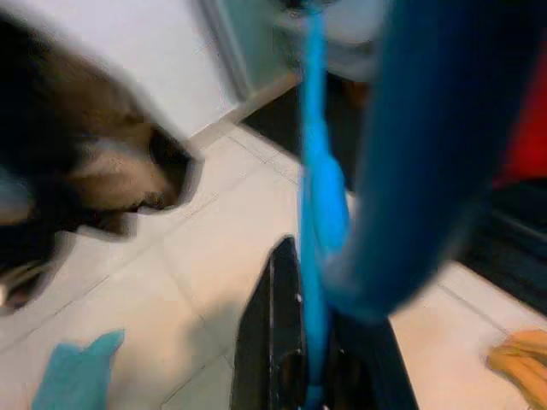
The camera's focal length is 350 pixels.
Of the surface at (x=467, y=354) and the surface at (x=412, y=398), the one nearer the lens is the surface at (x=412, y=398).
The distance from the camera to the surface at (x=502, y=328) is 77.4 cm.
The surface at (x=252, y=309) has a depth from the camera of 7.7 cm.
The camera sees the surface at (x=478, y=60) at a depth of 4.7 cm.
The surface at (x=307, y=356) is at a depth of 6.7 cm.
